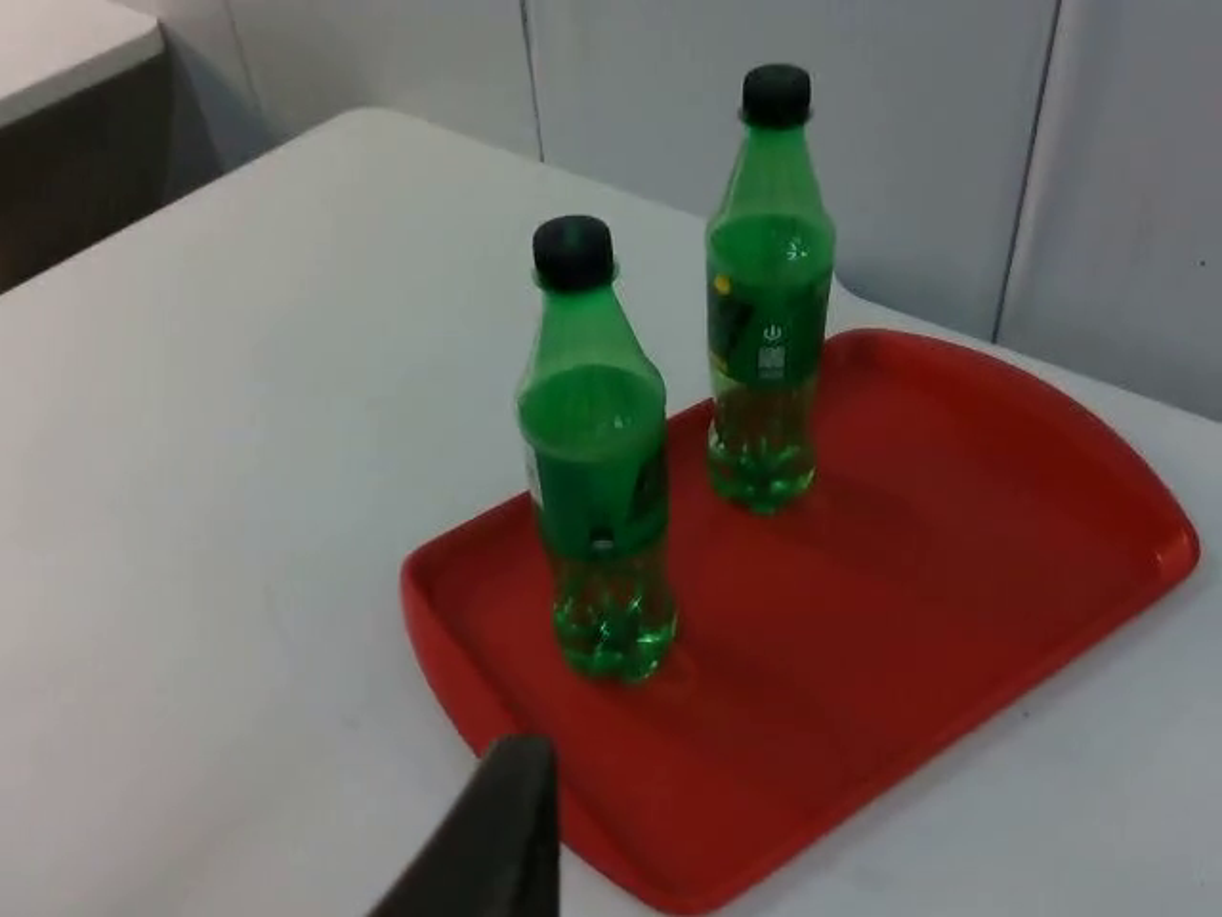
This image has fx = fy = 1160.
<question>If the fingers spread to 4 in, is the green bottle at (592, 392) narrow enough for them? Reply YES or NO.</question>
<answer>YES</answer>
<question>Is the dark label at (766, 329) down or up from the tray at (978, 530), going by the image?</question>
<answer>Up</answer>
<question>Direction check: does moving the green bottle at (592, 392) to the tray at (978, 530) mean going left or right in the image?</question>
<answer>Right</answer>
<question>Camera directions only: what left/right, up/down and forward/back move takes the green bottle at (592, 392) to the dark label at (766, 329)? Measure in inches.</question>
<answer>3.2 in right, 1.5 in up and 3.9 in forward</answer>
